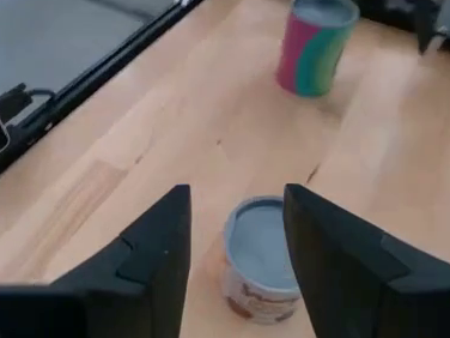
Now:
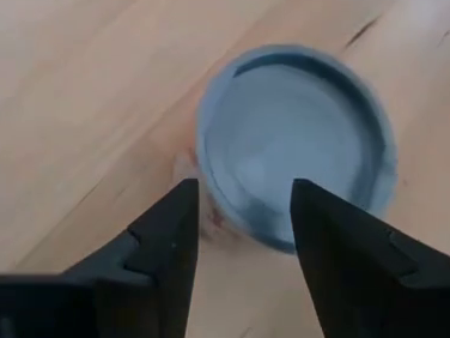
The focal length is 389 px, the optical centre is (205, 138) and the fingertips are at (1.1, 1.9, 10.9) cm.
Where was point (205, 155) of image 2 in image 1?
[232, 255]
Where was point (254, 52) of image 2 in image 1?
[246, 201]
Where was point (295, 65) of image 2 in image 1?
[271, 205]
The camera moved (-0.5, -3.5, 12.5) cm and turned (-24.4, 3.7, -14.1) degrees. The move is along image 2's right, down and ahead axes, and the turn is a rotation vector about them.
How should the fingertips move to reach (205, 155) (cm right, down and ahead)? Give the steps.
In image 1: (232, 255)
Lens distortion: small
With the camera's turn undone = (232, 255) rotated by (24.4, -3.7, 14.1) degrees = (198, 87)
Parallax in y = 87 - 155 = -68 px
Pixels from centre = 87 - 138 = -51 px
Depth = (focal length × move down - pixels from centre × move ahead) / parallax = (389 × (-3.5) - (-51) × 12.5) / (-68) = (-1361.5 - (-637.5)) / (-68) = -724 / (-68) = 10.6 cm
Right of the camera = (x - centre x) × depth / focal length = (205 - 205) × 10.6 / 389 = 0.0 cm
Down from the camera = (y - centre y) × depth / focal length = (155 - 138) × 10.6 / 389 = 0.5 cm
Offset = (right, down, depth) - fingertips = (0.0, 0.5, 10.6) - (1.1, 1.9, 10.9) = (-1.1, -1.4, -0.3) cm
Between the fingers? maybe
